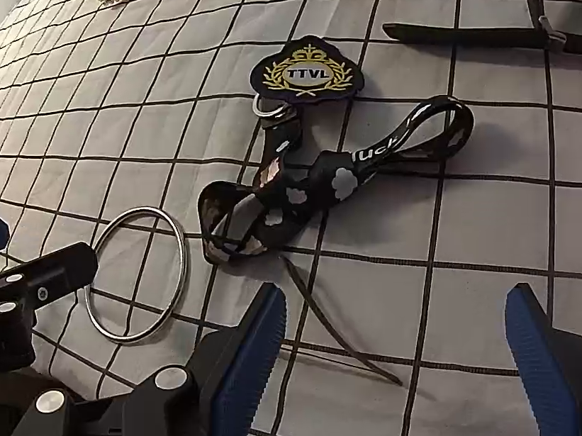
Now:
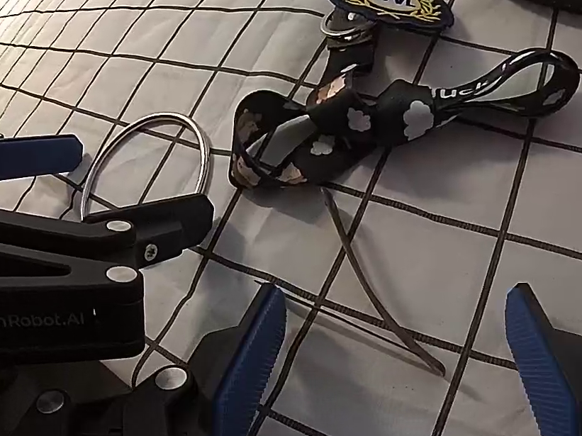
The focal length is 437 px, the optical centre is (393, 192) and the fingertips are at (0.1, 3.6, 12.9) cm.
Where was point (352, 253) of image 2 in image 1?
[313, 301]
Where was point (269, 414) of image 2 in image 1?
out of view
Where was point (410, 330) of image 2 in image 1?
[368, 353]
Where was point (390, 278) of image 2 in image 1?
[346, 315]
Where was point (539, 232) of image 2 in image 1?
[460, 256]
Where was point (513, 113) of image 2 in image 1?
[424, 158]
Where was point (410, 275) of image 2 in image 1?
[362, 309]
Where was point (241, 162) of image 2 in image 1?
[211, 245]
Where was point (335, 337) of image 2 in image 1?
[311, 369]
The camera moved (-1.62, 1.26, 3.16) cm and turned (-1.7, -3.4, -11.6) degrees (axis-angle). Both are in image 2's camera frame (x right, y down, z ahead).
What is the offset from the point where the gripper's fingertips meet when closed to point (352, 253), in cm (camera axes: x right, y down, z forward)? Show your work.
Same point in image 1: (313, 301)
Lens distortion: too large to triangulate
Estimated depth ≈ 13.9 cm
Right of the camera = (x − centre x) × depth ÷ focal length = (352 − 393) × 13.9 ÷ 437 = -1.3 cm
Down from the camera = (y − centre y) × depth ÷ focal length = (253 − 192) × 13.9 ÷ 437 = 1.9 cm
From the fingertips = (right, down, depth) − fingertips = (-1.3, 1.9, 13.9) − (0.1, 3.6, 12.9) = (-1.4, -1.7, 1.0) cm
Would the fingertips close on that exact spot? maybe
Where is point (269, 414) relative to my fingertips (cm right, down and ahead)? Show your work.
Same point in image 1: out of view, so can't triangulate
Estimated depth ≈ 11.4 cm
Right of the camera ≈ -3.7 cm
Down from the camera ≈ 6.6 cm
From the fingertips = (right, down, depth) − fingertips = (-3.7, 6.6, 11.4) − (0.1, 3.6, 12.9) = (-3.8, 3.0, -1.5) cm
Would the fingertips close on that exact spot? no
